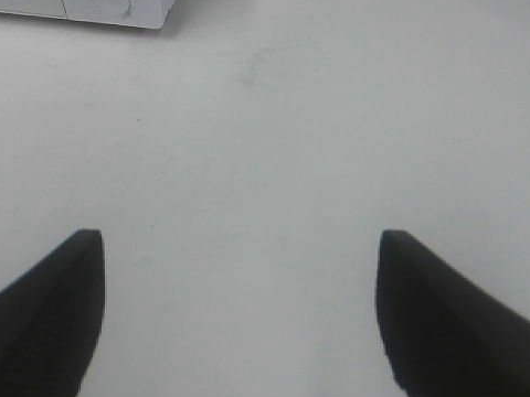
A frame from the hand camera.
### Approach-axis distance from fingertips to the round button at (x=112, y=1), please.
Close to 41.2 centimetres.

### Please say if the round button at (x=112, y=1) is on the left or right of the tool.
Left.

